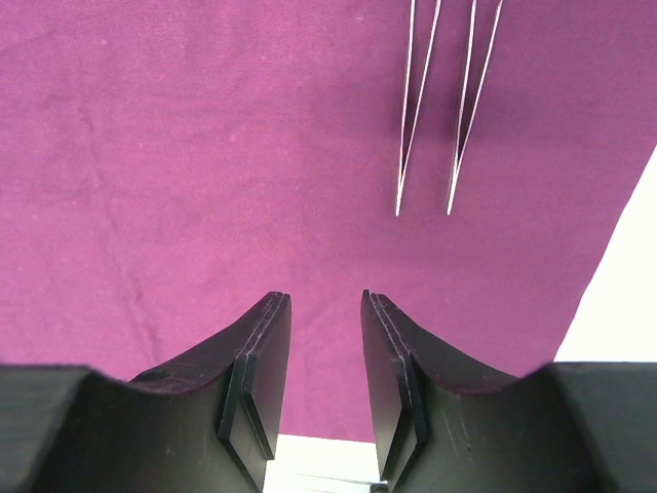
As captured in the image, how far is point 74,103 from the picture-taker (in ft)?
0.70

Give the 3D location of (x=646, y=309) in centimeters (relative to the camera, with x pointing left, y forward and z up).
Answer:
(-20.9, 26.1, -4.2)

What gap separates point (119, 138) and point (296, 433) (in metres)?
0.28

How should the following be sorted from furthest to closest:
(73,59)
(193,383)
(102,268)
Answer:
(102,268) > (73,59) > (193,383)

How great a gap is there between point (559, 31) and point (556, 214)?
9.5cm

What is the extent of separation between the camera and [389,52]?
189mm

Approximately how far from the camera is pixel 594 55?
18.3 centimetres

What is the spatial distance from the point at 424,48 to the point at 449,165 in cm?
6.1

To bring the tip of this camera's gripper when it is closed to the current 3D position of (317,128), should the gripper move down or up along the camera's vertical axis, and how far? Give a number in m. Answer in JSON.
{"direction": "up", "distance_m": 0.080}

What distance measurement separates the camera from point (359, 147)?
0.706 feet

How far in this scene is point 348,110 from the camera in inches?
8.09

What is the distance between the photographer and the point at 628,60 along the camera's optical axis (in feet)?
0.60

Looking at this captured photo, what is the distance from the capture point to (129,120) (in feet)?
0.71

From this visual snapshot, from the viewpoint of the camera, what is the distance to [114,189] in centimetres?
24.1

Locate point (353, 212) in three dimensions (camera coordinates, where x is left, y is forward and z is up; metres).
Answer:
(-0.016, 0.236, 0.019)

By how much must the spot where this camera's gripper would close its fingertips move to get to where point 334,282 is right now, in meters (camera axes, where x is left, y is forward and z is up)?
(-0.008, 0.116, -0.006)

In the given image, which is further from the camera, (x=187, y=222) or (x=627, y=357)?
(x=627, y=357)

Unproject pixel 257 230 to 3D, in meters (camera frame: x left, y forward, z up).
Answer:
(0.042, 0.248, 0.009)

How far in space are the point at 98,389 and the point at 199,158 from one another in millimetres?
207

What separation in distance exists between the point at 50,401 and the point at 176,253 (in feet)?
0.80

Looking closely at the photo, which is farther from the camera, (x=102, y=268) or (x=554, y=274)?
(x=102, y=268)

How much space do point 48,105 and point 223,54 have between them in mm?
104

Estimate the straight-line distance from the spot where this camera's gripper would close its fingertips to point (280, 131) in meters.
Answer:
0.10

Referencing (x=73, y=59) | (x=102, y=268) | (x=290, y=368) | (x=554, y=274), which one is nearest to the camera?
(x=73, y=59)

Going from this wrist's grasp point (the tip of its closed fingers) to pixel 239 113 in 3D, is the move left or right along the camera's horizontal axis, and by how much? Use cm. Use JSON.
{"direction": "left", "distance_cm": 4.2}

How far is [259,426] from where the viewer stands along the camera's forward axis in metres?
0.09

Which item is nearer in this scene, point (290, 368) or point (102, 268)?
point (102, 268)
